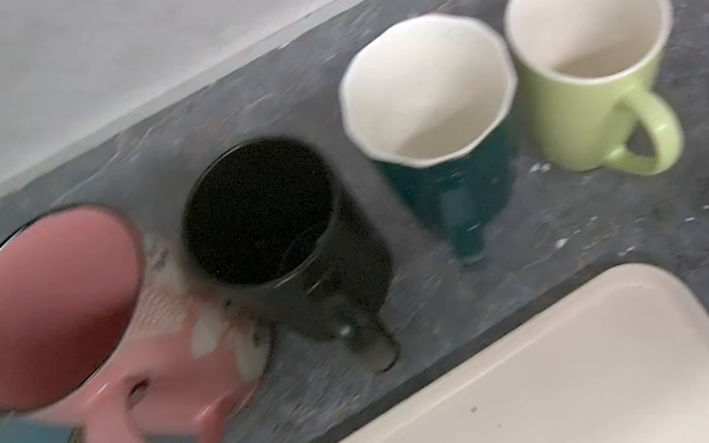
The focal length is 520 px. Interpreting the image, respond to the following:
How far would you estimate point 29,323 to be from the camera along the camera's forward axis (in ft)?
0.961

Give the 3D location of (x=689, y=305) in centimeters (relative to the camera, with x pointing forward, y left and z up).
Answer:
(25.6, -18.5, -4.4)

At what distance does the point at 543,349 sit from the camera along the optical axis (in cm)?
28.5

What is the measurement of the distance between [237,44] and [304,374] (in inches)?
11.02

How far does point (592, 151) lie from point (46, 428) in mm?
318

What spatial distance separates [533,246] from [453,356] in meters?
0.080

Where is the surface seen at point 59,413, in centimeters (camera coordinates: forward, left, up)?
(24.6, 11.2, -7.1)

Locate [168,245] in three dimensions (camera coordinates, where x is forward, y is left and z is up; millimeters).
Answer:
(279, 84, -10)

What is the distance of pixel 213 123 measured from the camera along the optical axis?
44.4 cm

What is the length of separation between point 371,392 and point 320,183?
0.119 m

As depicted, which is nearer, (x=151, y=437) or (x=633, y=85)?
(x=633, y=85)

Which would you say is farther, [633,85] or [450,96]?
[450,96]

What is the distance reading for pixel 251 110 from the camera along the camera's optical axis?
1.431 ft

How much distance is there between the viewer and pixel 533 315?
0.297m

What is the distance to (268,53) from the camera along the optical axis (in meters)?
0.457

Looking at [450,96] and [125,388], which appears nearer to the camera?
[125,388]

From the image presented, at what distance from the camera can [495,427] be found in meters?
0.279

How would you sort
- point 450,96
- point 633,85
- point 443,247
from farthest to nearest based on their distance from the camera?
point 443,247 → point 450,96 → point 633,85

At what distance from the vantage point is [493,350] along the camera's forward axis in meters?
0.287

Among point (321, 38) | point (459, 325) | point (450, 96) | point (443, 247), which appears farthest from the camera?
point (321, 38)

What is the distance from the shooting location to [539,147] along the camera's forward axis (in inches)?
12.70

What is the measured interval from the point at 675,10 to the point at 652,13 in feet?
0.469
